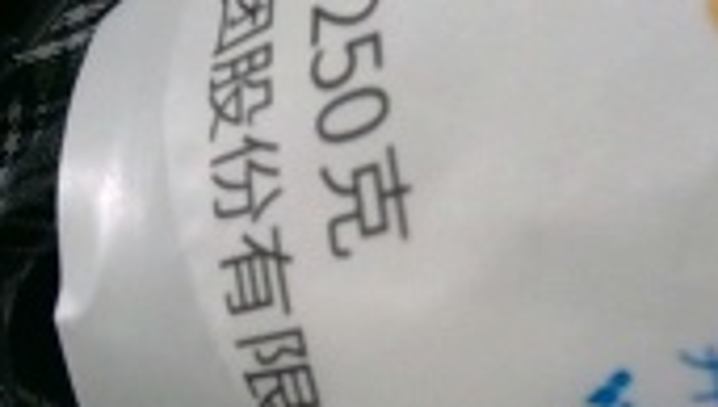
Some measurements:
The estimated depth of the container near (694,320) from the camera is 5 cm.
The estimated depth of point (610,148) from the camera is 5 cm.
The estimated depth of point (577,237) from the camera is 5 cm.
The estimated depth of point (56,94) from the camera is 10 cm.
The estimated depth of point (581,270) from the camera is 5 cm.
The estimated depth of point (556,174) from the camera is 5 cm.
